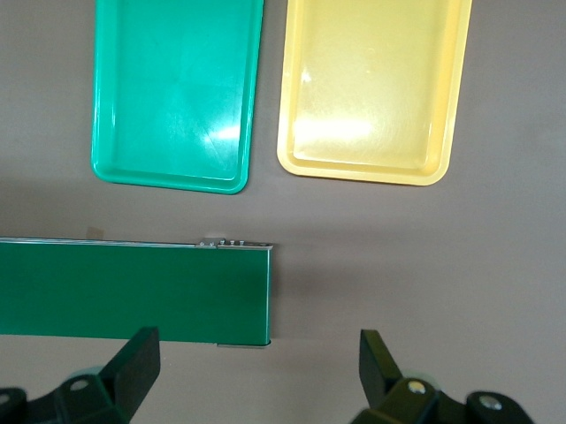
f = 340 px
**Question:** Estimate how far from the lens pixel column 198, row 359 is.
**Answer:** Around 603 mm

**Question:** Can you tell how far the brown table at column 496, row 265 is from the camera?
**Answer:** Around 565 mm

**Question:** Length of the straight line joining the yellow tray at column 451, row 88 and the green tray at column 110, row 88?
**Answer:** Around 533 mm

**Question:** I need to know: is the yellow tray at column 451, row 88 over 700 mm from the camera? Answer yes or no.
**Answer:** No

